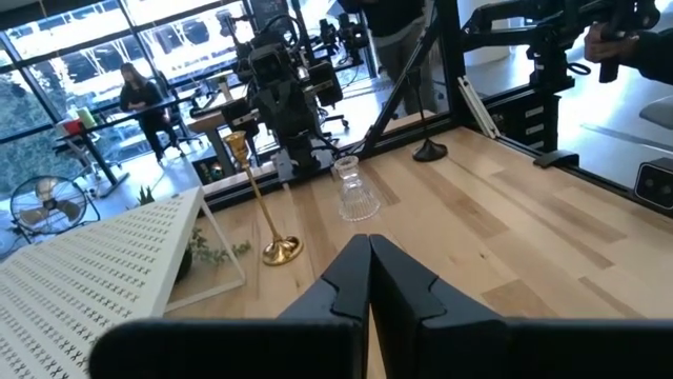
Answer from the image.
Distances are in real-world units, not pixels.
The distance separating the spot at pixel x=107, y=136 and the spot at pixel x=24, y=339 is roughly 418.3 cm.
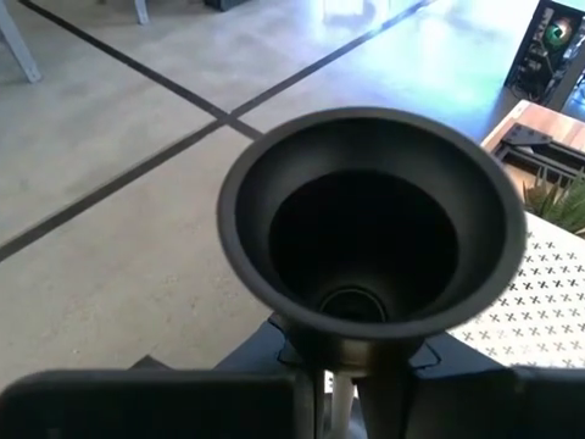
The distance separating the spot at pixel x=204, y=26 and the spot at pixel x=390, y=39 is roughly 124.5 cm.
